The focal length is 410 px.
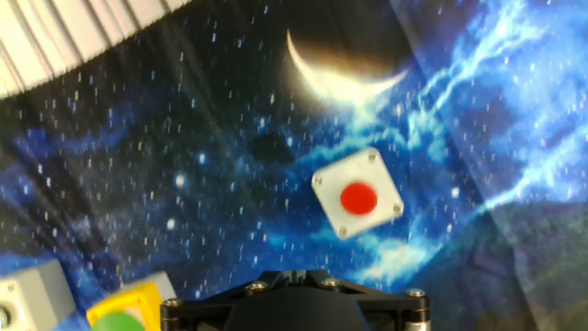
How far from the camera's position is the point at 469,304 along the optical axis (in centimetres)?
48.2

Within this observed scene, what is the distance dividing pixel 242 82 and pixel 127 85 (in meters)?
0.133

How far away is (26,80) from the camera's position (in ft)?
1.596

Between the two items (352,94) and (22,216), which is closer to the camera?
(352,94)

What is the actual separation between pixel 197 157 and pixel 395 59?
24.9 centimetres

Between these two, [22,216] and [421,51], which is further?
[22,216]

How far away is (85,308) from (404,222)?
400mm

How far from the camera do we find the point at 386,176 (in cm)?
40.3

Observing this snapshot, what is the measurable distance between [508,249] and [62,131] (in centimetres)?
53.4

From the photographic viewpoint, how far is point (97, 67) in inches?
18.87

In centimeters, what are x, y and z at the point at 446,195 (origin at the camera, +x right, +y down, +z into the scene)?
(16.8, 2.7, 46.9)

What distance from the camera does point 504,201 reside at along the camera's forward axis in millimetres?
466

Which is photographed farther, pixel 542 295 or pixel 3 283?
pixel 542 295

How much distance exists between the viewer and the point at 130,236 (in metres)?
0.500

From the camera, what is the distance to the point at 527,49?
1.457ft

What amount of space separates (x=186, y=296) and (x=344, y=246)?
199 millimetres

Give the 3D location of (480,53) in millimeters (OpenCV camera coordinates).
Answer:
(196, -126, 448)

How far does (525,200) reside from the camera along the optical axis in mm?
464

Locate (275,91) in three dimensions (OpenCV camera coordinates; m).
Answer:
(-0.025, -0.090, 0.469)

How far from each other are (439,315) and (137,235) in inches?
14.53

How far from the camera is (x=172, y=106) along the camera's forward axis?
47.8 centimetres
